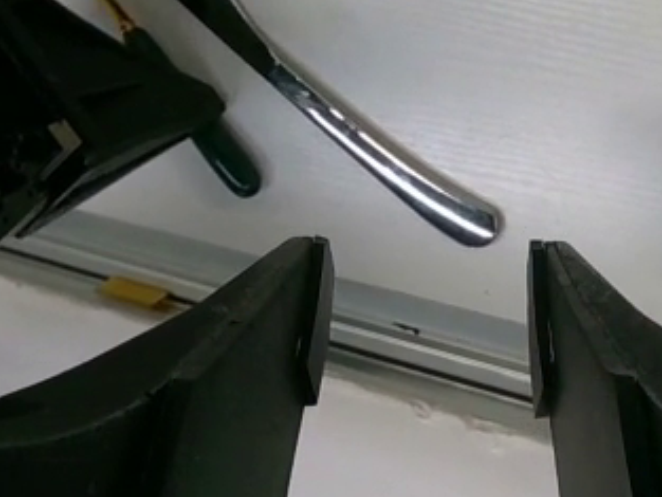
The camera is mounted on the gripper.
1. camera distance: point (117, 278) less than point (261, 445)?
No
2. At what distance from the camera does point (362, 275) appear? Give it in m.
0.350
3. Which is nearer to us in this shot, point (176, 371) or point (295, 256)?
point (176, 371)
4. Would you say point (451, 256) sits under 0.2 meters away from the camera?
No
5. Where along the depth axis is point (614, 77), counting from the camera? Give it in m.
0.265
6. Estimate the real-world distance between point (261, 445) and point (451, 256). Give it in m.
0.217
